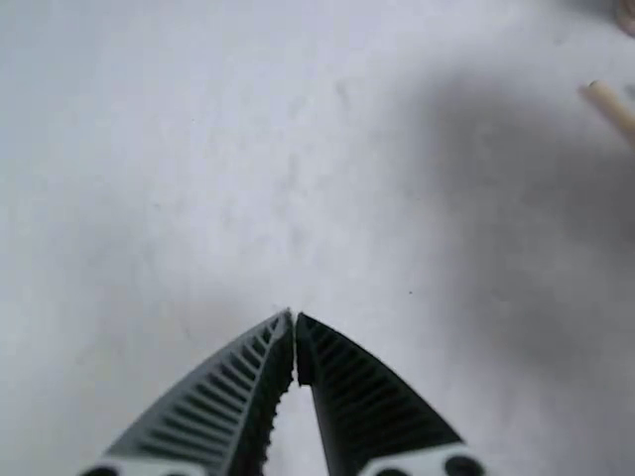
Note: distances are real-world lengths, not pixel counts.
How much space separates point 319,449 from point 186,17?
8.35 inches

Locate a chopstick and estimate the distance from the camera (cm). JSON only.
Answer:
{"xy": [607, 104], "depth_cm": 18.1}

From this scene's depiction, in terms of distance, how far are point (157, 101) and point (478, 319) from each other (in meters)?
0.175

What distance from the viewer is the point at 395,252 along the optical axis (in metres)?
0.177

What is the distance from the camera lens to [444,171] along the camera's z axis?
0.603ft

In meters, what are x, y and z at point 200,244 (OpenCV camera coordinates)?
(-0.050, 0.003, 0.192)

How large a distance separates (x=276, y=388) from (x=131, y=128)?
16.1cm

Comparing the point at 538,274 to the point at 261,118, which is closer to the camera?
the point at 538,274

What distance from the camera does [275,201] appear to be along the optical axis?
192mm

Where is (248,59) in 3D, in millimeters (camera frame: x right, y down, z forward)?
(-34, -85, 216)

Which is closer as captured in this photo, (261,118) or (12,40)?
(261,118)

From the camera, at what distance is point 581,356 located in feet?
0.514

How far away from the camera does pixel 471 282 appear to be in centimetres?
16.9

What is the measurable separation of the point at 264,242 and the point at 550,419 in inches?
4.83

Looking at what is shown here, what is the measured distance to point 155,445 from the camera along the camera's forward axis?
81mm

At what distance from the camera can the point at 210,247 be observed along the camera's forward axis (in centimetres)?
19.1

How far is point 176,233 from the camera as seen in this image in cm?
19.5

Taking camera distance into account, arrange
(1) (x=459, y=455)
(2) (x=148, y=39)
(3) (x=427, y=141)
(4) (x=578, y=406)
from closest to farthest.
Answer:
(1) (x=459, y=455)
(4) (x=578, y=406)
(3) (x=427, y=141)
(2) (x=148, y=39)
